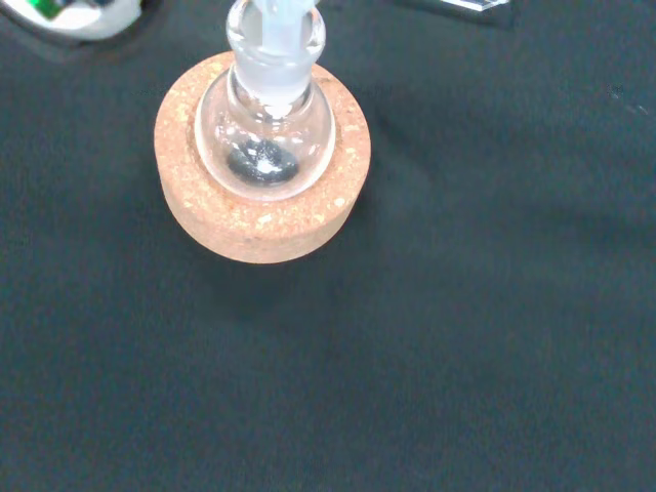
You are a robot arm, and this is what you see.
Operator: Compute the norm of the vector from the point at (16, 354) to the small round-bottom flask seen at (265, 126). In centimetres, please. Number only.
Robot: 11.5
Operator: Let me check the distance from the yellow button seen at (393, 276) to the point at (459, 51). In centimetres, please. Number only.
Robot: yellow button not visible
